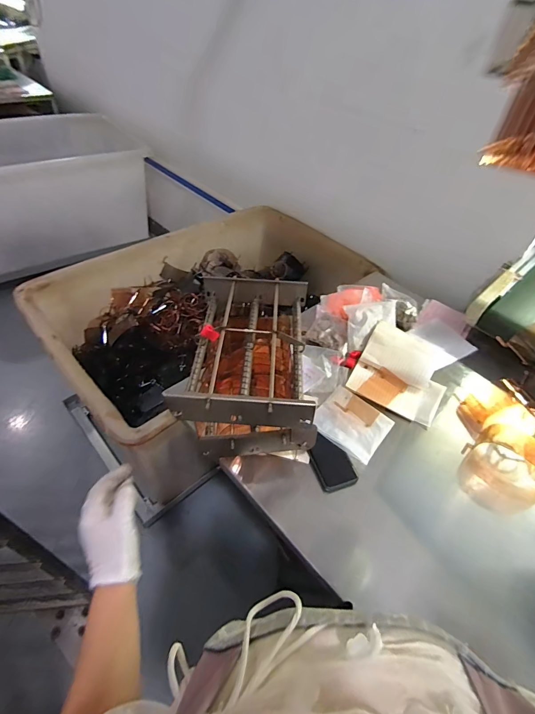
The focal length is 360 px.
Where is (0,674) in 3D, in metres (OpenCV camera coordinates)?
(-0.783, 0.930, 1.040)

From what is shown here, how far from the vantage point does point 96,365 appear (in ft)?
4.35

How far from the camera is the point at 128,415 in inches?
50.40

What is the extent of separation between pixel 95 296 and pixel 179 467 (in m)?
0.72

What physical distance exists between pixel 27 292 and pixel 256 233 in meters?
1.01

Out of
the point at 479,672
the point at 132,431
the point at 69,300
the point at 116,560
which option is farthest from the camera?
the point at 69,300

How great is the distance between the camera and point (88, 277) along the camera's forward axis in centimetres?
131.4

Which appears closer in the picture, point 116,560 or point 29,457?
point 116,560

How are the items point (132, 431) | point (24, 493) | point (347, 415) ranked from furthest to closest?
1. point (24, 493)
2. point (132, 431)
3. point (347, 415)

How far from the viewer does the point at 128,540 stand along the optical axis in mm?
434

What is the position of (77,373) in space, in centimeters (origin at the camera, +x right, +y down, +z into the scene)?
(-52.6, 4.5, 98.3)

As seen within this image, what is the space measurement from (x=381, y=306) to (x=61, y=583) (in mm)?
1116

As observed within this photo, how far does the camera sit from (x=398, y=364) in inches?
35.66

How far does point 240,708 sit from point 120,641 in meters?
0.24

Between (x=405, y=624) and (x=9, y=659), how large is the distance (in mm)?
1365

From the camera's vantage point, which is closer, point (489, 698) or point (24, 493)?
point (489, 698)

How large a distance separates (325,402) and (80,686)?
1.999ft

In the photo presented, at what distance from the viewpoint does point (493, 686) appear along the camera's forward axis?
237 mm

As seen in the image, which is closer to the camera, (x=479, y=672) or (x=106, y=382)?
(x=479, y=672)

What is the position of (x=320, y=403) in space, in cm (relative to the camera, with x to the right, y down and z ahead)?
(12.3, 10.8, 82.4)

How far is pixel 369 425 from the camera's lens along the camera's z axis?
78.6 centimetres

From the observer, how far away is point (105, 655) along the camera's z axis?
381 millimetres

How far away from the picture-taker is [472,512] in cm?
121.7
